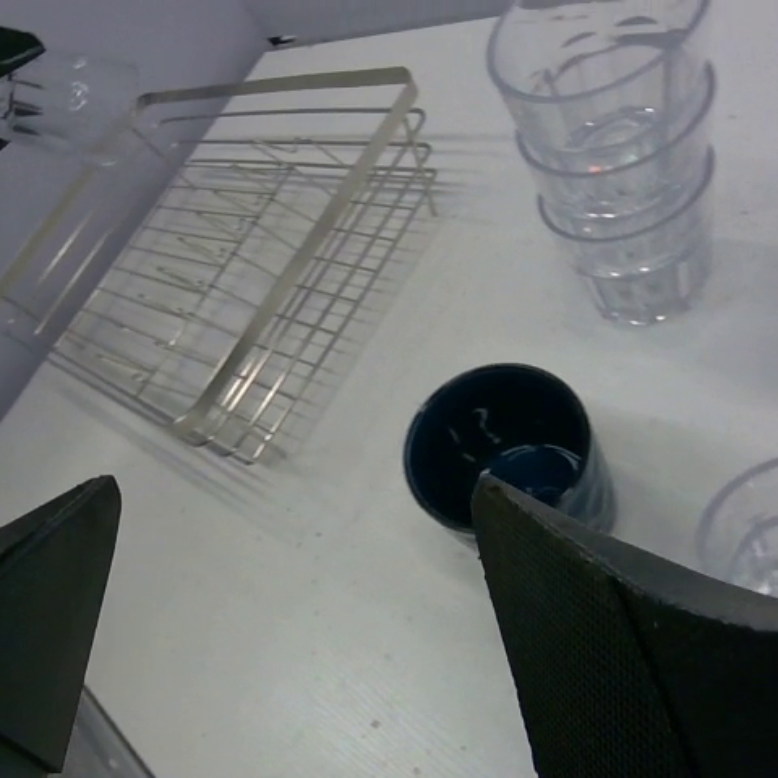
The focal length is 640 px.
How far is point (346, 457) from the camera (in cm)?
44.8
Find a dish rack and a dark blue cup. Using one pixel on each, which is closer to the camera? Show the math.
Dish rack: at (222, 316), depth ~ 60.8 cm
Dark blue cup: at (509, 422), depth ~ 34.9 cm
Compare the depths: 34.9 < 60.8
Answer: dark blue cup
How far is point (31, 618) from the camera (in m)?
0.10
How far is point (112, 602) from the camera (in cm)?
50.6
